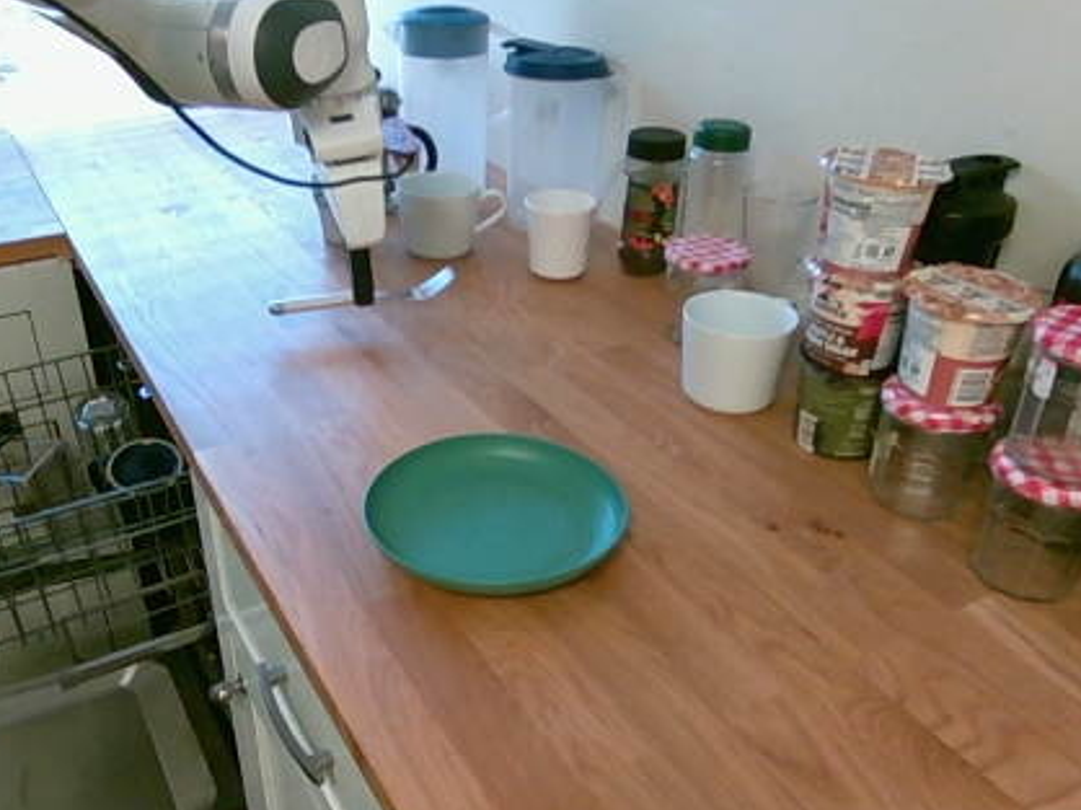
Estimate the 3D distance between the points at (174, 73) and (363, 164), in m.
0.17
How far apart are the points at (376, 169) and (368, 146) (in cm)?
2.1
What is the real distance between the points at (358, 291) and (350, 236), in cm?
13.1
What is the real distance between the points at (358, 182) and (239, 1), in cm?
17.2
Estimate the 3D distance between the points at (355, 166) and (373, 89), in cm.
8.4
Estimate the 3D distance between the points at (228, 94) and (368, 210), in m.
0.15
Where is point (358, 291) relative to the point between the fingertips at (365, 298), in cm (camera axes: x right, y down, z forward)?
-0.6, -0.5, -1.9
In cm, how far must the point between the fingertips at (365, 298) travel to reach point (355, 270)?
4.5
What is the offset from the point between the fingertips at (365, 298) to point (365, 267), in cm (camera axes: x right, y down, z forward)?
0.4, -2.5, -3.7
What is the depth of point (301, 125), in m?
0.90
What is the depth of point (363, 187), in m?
0.89
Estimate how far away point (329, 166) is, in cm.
88.6
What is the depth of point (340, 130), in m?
0.88
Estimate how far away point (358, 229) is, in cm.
90.3
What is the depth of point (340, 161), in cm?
87.9
